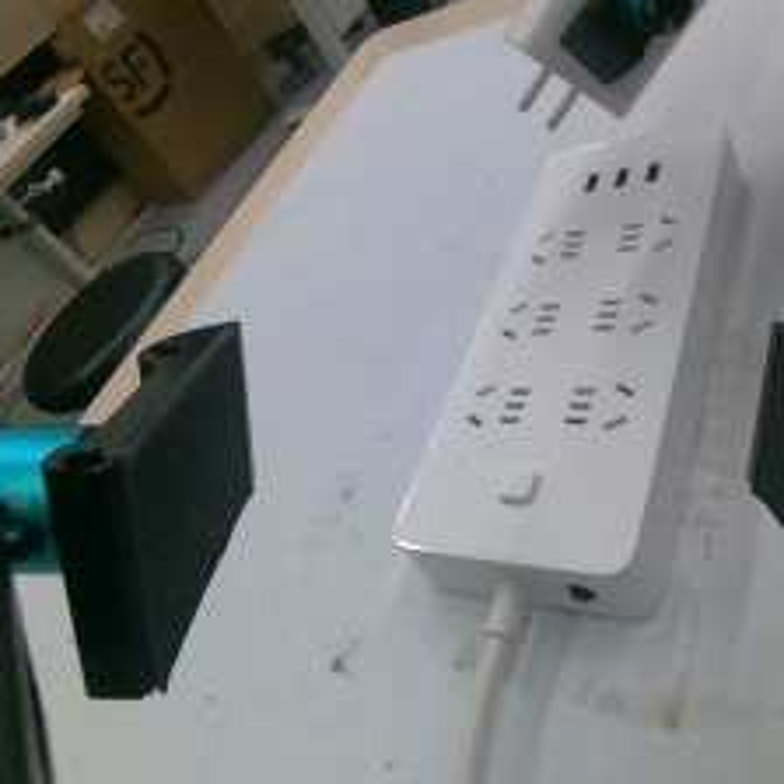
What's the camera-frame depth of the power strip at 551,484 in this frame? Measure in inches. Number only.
9.7
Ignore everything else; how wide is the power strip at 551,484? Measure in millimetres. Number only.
88
